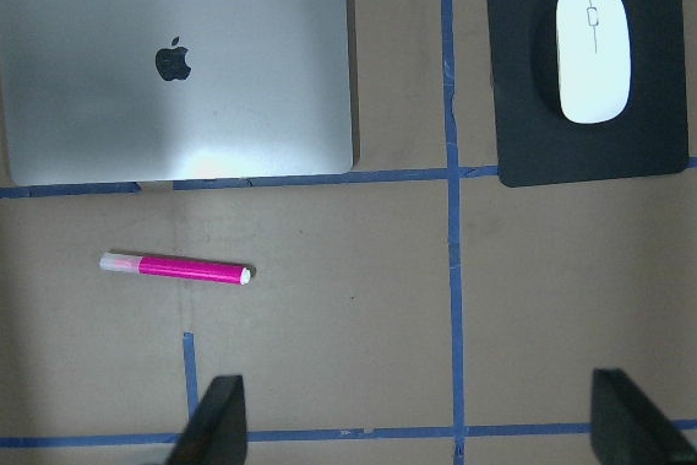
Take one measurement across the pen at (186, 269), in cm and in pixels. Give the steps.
Real span ≈ 13.4 cm
Edges: (101, 260), (251, 276)
Span in pixels = sqrt((251 - 101)^2 + (276 - 260)^2) = 151 px
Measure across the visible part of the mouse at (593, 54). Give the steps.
Real span ≈ 5.8 cm
Edges: (557, 56), (629, 53)
Span in pixels = sqrt((629 - 557)^2 + (56 - 53)^2) = 72 px
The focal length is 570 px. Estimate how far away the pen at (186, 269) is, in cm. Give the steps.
Distance = focal length * real span / span in pixels = 570 * 13.4 / 151 = 50.6 cm
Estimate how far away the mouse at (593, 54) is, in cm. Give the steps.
Distance = focal length * real span / span in pixels = 570 * 5.8 / 72 = 45.9 cm
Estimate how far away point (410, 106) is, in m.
0.488
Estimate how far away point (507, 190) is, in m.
0.494
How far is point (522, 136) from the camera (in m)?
0.489
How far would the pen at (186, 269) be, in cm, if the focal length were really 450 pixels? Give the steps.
Distance = focal length * real span / span in pixels = 450 * 13.4 / 151 = 39.9 cm
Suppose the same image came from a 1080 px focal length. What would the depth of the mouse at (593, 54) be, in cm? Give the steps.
Distance = focal length * real span / span in pixels = 1080 * 5.8 / 72 = 87.0 cm
